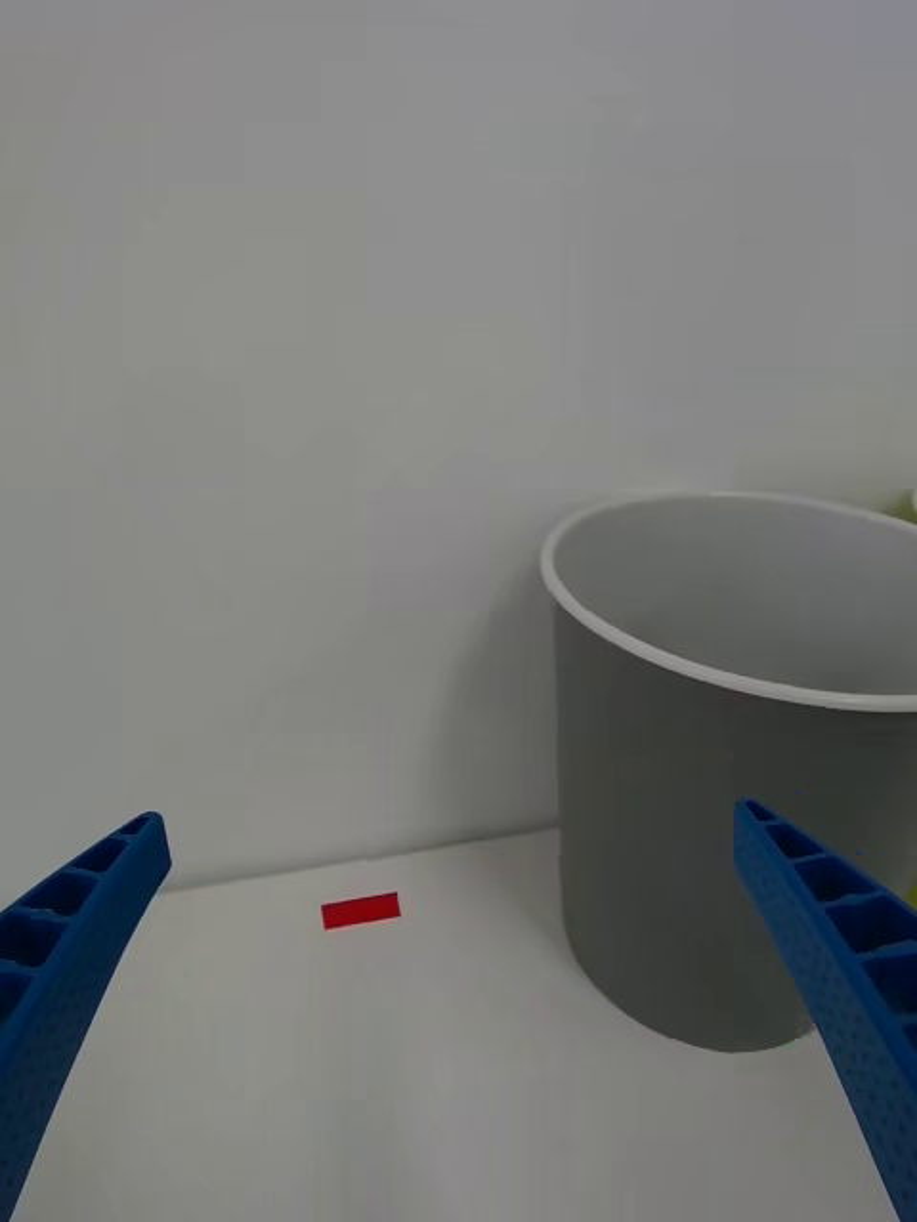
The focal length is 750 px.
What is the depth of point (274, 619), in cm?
40.3
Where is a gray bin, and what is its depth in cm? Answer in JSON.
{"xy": [682, 663], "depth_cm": 26.4}
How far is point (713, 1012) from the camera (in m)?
0.358
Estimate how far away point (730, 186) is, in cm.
35.2
